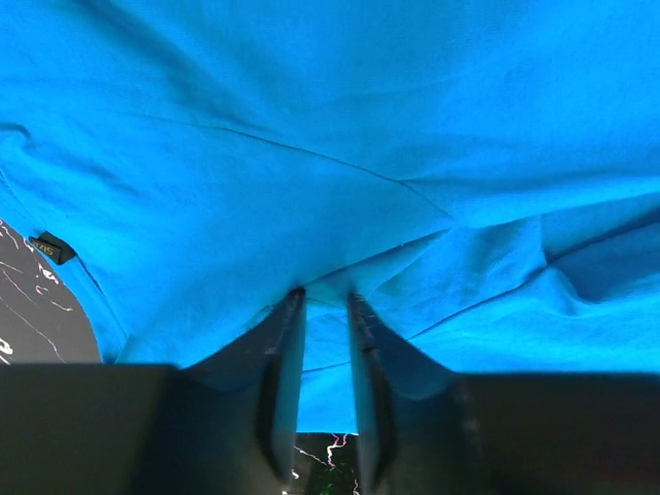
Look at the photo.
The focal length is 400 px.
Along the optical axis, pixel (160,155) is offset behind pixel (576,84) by 0.041 m.
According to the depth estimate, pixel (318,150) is 0.128 m from the camera.
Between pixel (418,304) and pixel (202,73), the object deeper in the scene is pixel (418,304).
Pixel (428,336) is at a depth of 0.158 m.
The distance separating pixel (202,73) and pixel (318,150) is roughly 0.041 m.
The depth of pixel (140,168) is 0.148 m.
